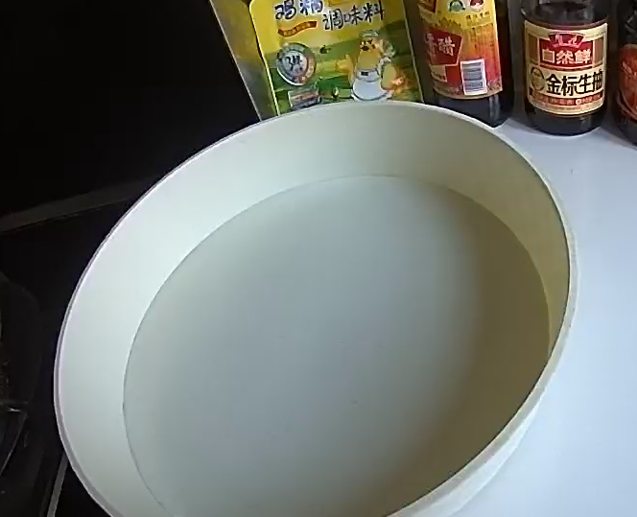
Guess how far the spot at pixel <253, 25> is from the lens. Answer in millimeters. 466 millimeters
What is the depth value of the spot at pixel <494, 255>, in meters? 0.334 meters
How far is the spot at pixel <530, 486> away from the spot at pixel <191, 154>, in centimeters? 38.6 centimeters
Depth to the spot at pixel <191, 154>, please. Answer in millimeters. 507 millimeters
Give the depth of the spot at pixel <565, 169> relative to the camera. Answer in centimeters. 40.0 centimeters
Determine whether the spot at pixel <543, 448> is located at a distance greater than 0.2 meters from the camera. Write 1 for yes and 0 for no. 1
